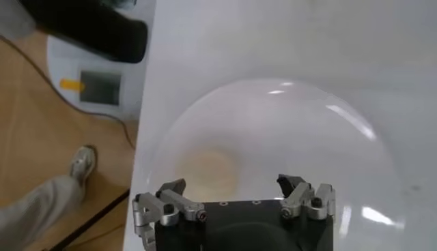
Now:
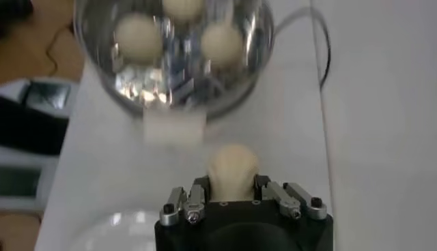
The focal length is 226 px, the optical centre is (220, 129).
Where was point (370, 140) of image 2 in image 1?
out of view
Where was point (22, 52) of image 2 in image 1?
out of view
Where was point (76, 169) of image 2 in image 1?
[179, 30]
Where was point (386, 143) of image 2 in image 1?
out of view
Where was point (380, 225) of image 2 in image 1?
out of view
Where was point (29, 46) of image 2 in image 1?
out of view
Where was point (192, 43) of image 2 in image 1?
out of view
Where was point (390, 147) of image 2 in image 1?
out of view
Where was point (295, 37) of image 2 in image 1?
out of view
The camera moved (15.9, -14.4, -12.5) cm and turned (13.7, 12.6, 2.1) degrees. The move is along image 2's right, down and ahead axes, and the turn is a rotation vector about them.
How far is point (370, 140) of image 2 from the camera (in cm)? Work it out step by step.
Match in image 1: out of view, so can't triangulate
Depth by eye ≈ 57.5 cm
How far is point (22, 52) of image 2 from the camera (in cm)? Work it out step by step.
Match in image 1: out of view, so can't triangulate
Depth by eye ≈ 126.7 cm
